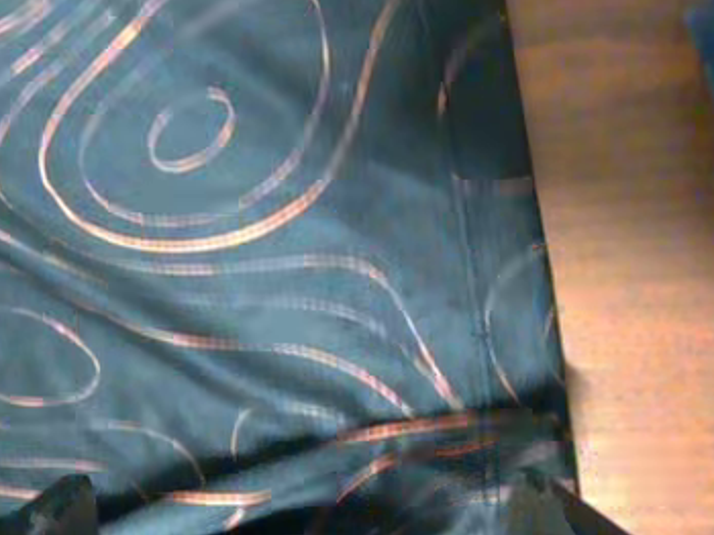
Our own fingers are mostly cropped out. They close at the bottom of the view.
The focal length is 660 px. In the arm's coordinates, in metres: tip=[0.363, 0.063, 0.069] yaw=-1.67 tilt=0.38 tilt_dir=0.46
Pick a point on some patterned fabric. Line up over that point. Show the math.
Patterned fabric: pixel (60, 225)
Where the gripper would land: (361, 385)
Error right in the picture: about -0.084 m
Error up in the picture: about 0.041 m
Picture right, in the arm's axes = (cos(yaw), sin(yaw)) = (cos(-1.67), sin(-1.67)) = (-0.099, -0.995)
Picture up, in the arm's axes = (-sin(yaw), cos(yaw)) = (0.995, -0.099)
Move = error right * picture right + error up * picture up = -0.084 * (-0.099, -0.995) + 0.041 * (0.995, -0.099) = (0.049, 0.080) m
New position = tip + move = (0.363, 0.063) + (0.049, 0.080) = (0.412, 0.143) m
Distance to move = sqrt(0.049^2 + 0.080^2) = 0.094 m
Lined up before the move (within 0.02 m)? 0.094 >= 0.02, so no
